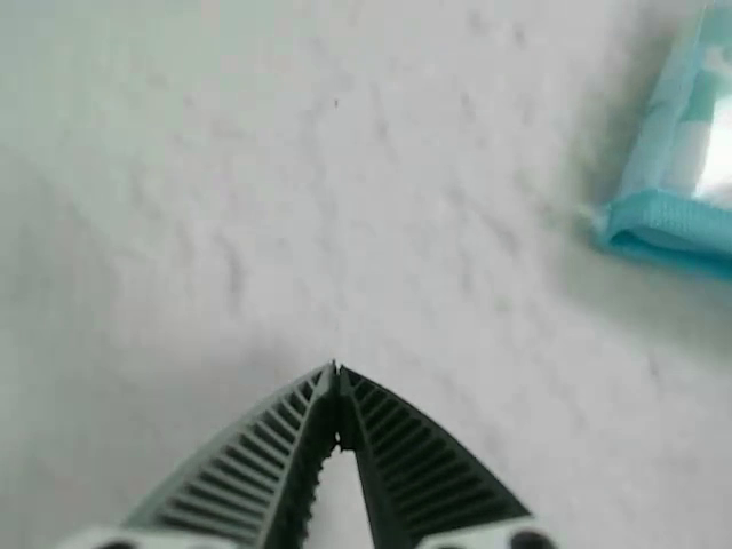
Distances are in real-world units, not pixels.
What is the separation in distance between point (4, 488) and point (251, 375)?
0.081m

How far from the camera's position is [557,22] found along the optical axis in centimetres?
20.6

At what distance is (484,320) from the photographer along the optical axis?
16.9 cm

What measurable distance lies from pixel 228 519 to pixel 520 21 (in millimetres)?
206

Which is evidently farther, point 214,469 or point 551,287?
point 551,287

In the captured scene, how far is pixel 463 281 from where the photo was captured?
172 mm

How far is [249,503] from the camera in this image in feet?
0.277

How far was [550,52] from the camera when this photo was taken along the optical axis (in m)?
0.202

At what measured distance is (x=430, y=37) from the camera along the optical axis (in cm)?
20.8

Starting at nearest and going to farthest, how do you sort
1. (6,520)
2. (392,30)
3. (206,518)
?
1. (206,518)
2. (6,520)
3. (392,30)

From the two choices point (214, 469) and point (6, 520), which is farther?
point (6, 520)

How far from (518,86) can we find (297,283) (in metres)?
0.113

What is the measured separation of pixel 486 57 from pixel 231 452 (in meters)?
0.175

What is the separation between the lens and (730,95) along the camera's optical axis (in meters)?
0.168

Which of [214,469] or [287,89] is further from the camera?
[287,89]

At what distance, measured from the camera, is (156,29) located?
0.719ft

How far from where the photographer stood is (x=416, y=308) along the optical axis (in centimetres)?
17.0

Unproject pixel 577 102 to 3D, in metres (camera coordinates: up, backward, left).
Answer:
(0.064, -0.193, -0.078)

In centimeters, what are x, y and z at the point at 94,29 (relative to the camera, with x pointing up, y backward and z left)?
(10.5, -22.1, 11.6)

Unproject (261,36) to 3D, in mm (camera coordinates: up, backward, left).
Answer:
(98, -213, 43)

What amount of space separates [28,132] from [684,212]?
0.237 m

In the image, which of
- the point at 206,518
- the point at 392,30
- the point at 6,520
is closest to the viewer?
the point at 206,518
